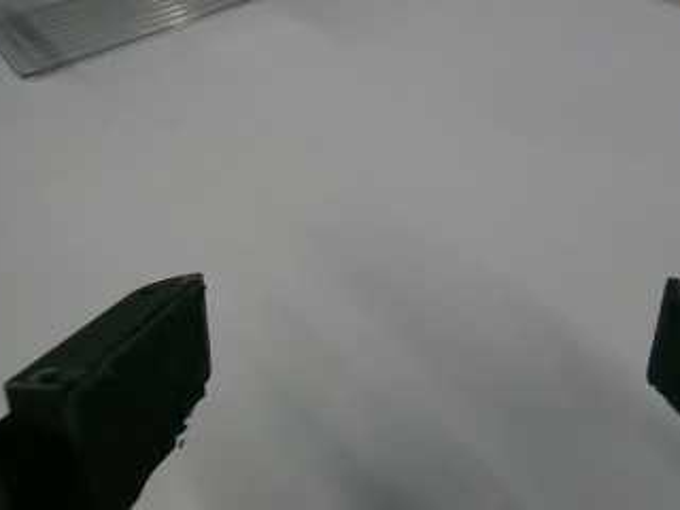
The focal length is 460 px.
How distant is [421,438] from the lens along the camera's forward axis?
0.140 meters

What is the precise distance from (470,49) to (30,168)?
25.6 cm

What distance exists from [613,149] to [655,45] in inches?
4.87

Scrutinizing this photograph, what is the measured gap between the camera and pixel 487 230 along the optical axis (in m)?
0.190

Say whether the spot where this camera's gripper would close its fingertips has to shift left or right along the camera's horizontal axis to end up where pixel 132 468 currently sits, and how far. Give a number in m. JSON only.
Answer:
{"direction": "left", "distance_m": 0.049}

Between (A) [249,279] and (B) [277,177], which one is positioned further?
(B) [277,177]

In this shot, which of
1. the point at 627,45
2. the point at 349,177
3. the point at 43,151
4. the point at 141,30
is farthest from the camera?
the point at 141,30

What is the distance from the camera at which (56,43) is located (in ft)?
1.041

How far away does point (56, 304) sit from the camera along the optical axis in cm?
18.5

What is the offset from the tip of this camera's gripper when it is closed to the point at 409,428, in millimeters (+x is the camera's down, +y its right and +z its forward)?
(48, 2, 31)

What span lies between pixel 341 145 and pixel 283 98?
0.182 ft

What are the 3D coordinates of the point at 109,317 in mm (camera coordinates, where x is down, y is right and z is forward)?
(10, -36, 75)

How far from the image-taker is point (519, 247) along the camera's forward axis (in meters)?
0.183

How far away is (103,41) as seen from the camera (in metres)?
0.320

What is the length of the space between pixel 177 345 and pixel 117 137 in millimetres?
209

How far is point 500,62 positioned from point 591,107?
6.5 centimetres

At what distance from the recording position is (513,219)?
7.60 inches

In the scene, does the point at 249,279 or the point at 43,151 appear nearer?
the point at 249,279

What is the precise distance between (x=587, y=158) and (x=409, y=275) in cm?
11.4

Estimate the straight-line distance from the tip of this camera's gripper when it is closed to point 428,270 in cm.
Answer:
7.1

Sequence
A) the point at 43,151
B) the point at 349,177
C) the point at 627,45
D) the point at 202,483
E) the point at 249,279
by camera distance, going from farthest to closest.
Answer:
1. the point at 627,45
2. the point at 43,151
3. the point at 349,177
4. the point at 249,279
5. the point at 202,483

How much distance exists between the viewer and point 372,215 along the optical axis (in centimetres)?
20.2

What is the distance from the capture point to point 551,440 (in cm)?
13.5

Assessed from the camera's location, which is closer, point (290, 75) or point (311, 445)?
point (311, 445)

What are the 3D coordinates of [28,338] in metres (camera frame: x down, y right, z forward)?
(0.030, -0.112, 0.177)

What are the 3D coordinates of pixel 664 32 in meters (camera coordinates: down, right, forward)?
(-0.149, 0.217, 0.288)

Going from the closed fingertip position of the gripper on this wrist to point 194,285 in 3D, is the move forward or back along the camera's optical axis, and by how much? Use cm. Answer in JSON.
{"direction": "back", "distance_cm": 2.6}
